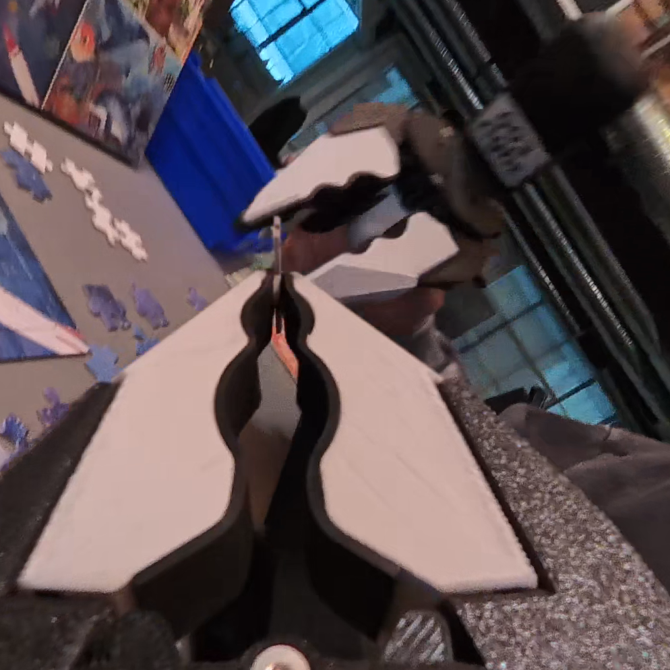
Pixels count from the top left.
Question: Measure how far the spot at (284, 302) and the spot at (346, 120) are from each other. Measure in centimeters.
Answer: Roughly 14.1 centimetres

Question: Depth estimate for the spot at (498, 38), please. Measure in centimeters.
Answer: Roughly 500.0 centimetres

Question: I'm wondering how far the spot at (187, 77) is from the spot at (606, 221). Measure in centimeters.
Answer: Roughly 502.1 centimetres

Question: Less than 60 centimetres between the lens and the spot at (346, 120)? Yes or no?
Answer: Yes

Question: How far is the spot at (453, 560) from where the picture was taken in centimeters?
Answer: Roughly 6.9 centimetres

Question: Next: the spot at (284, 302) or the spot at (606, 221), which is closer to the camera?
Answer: The spot at (284, 302)

